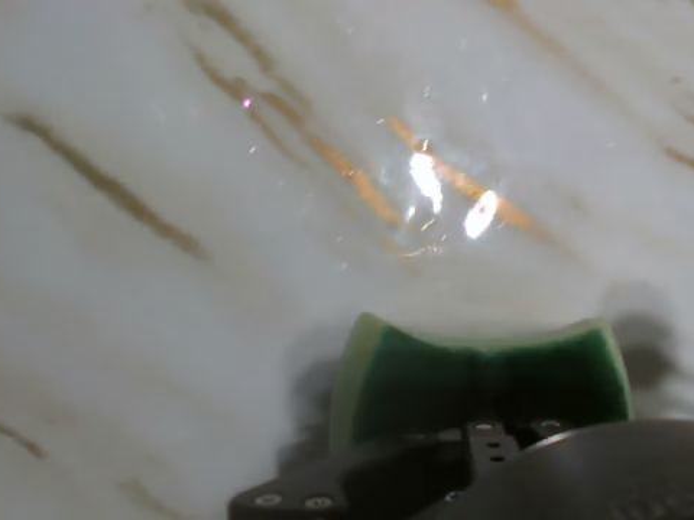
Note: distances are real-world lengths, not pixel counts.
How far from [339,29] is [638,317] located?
0.507 ft

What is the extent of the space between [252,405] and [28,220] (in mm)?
109

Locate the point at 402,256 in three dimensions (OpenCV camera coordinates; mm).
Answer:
(21, -1, 243)

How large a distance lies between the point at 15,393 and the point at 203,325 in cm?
7.4

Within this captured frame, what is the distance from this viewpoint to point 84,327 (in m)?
0.251

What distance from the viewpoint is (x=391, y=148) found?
244 mm

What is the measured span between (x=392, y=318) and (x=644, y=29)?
0.467 ft

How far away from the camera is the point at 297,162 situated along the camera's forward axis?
0.247m

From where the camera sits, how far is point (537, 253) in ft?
0.786

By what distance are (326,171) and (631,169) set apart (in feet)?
0.372

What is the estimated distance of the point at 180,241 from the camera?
0.249 m

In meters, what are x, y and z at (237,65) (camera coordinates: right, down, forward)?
(-0.041, -0.073, 0.249)

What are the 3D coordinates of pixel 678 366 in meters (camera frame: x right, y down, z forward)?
(0.122, 0.039, 0.235)

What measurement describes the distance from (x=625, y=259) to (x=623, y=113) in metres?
0.054

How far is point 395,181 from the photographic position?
244 mm

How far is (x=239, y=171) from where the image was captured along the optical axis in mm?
248

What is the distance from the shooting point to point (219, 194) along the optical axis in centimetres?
24.8

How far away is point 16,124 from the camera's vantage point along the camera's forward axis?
0.833ft
